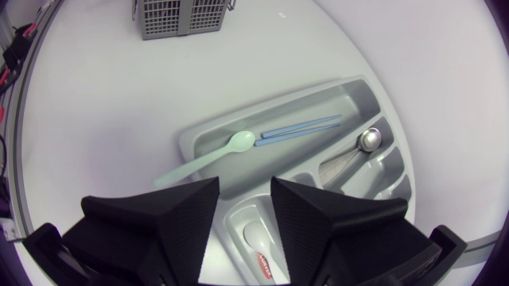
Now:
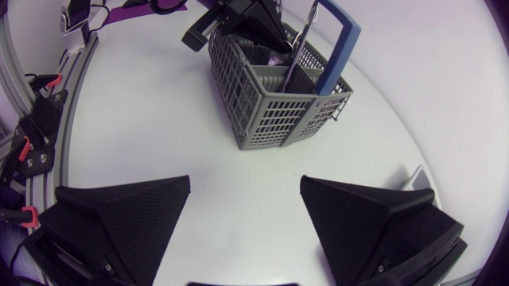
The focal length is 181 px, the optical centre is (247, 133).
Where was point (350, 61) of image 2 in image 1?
out of view
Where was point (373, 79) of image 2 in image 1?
[330, 10]
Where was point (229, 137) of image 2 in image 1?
[139, 33]
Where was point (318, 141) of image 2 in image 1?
[226, 35]
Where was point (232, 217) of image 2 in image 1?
[119, 86]
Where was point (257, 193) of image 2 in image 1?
[145, 69]
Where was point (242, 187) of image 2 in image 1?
[135, 65]
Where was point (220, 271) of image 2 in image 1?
[98, 132]
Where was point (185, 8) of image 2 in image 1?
out of view
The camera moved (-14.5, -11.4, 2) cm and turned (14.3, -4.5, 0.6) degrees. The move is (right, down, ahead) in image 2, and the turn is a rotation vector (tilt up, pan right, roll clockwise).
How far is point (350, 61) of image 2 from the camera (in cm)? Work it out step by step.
Match in image 1: out of view, so can't triangulate
Depth ≈ 63.1 cm
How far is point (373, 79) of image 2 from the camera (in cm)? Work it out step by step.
Match in image 1: (330, 10)
Lens distortion: too large to triangulate
Depth ≈ 56.1 cm
